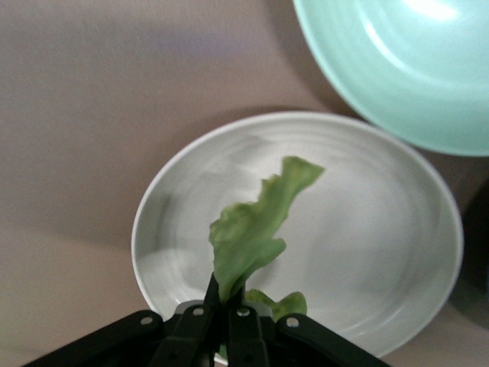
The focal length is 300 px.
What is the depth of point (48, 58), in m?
0.17
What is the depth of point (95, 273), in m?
0.23
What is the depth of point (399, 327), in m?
0.20
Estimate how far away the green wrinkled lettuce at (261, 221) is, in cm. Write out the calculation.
Physical size ~ 6.4 cm
Edges: (214, 265), (322, 168)
Size in the image = sqrt((322 - 214)**2 + (265 - 168)**2) = 145 px
Depth = focal length * physical size / size in the image = 300 * 6.4 / 145 = 13.2 cm
